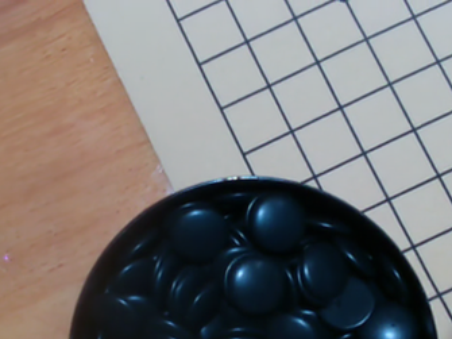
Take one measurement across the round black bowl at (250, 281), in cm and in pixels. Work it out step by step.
True size ≈ 12.3 cm
Edges: (70, 337), (410, 269)
Apparent size = √((410 − 70)² + (337 − 269)²) = 347 px
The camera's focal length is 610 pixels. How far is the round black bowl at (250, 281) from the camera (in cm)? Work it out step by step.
Distance = focal length × true size / apparent size = 610 × 12.3 / 347 = 21.6 cm
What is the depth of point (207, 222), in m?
0.224
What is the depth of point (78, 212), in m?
0.268
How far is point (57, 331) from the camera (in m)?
0.263
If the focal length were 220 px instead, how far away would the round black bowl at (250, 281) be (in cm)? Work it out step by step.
Distance = focal length × true size / apparent size = 220 × 12.3 / 347 = 7.8 cm
